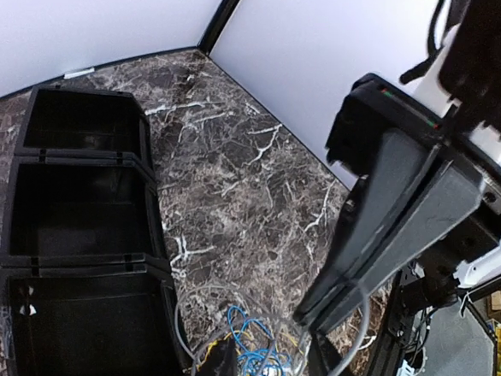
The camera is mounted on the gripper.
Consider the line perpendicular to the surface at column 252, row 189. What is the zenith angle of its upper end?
Roughly 0 degrees.

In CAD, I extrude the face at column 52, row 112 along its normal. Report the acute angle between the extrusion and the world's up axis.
Roughly 89 degrees.

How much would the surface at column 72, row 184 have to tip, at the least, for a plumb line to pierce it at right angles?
Roughly 90 degrees.

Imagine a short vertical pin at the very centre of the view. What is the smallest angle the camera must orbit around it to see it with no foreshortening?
Roughly 44 degrees.

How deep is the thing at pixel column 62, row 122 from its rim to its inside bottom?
Roughly 77 mm.

